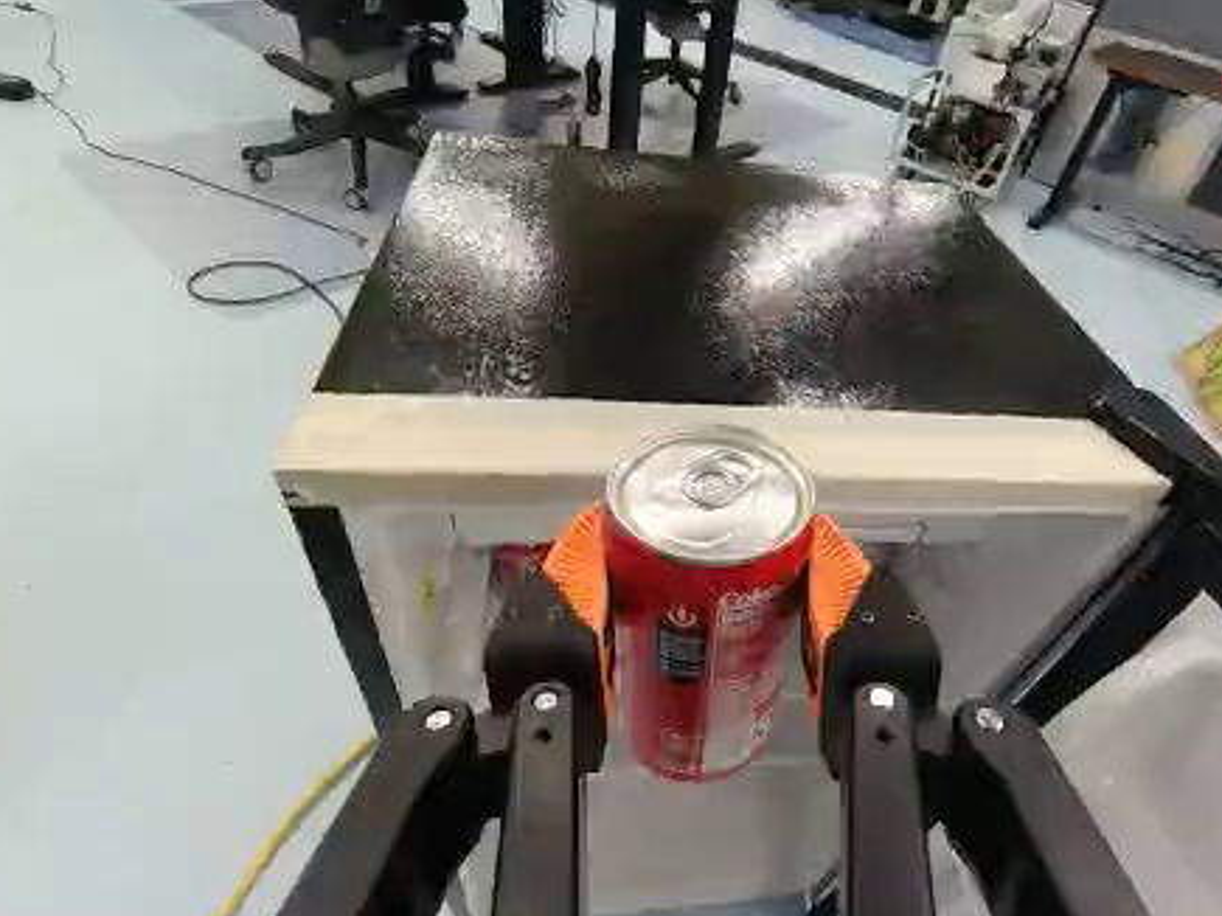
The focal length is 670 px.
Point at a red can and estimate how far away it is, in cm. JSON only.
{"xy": [712, 507], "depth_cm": 13.4}
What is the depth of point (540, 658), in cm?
12.5
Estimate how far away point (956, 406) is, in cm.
37.4
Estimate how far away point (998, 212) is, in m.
2.841
